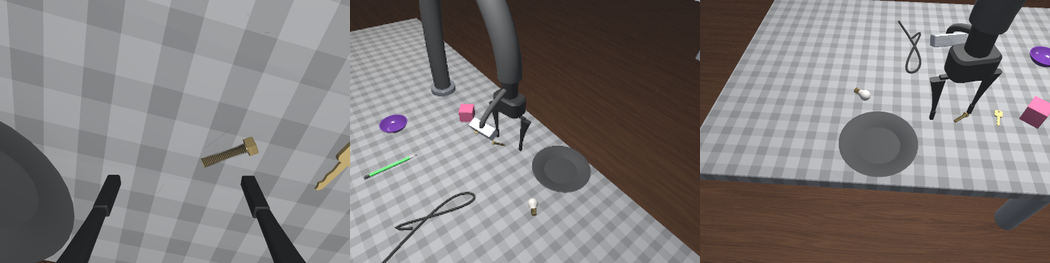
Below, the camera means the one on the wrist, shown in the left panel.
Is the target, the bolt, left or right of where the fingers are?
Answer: Right.
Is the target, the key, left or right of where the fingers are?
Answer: Right.
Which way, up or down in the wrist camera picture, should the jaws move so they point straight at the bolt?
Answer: Up.
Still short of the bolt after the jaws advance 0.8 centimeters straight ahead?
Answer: Yes.
